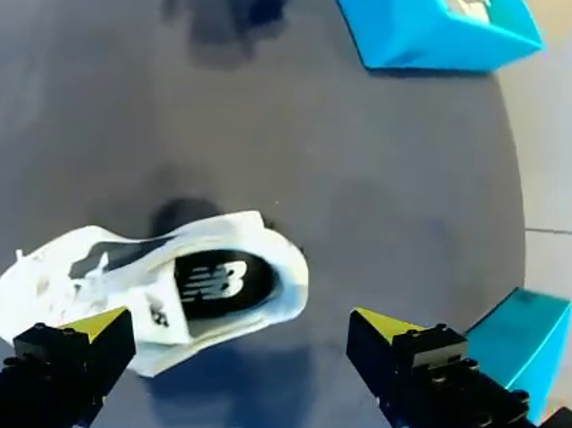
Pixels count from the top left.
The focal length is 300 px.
Measured from the camera, the farther of the spot at pixel <191, 183> and the spot at pixel <64, 270> is the spot at pixel <191, 183>.
The extra depth of the spot at pixel <488, 254> over the dark insole at pixel <221, 280> is 17.3 cm.
The spot at pixel <491, 141> is at a depth of 40.8 cm.
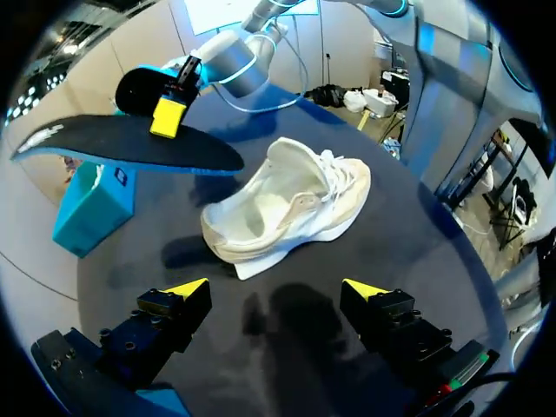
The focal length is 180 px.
Measured from the camera, the farther of the spot at pixel <418, 164> and the shoe at pixel <292, 204> is the spot at pixel <418, 164>.
The extra depth of the spot at pixel <389, 102> over the spot at pixel <215, 187> is 121.1 cm.
The spot at pixel <276, 69> is at a depth of 162.9 cm.
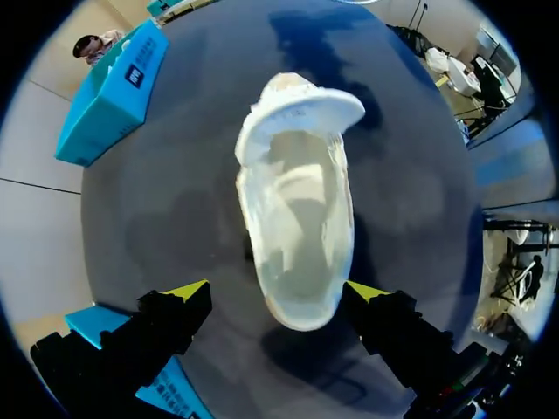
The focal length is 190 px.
Measured from the camera, the farther of the spot at pixel <130, 187> and the spot at pixel <186, 293> is the spot at pixel <130, 187>.
The spot at pixel <207, 231> is at a depth of 24.7 cm.
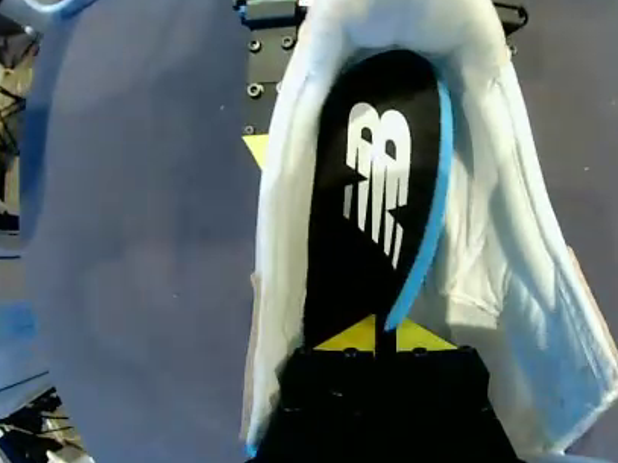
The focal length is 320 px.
Measured from the camera, the farther of the spot at pixel <353, 129> and the spot at pixel <530, 73> is the spot at pixel <530, 73>.
The spot at pixel <205, 100> is at a depth of 18.4 cm.
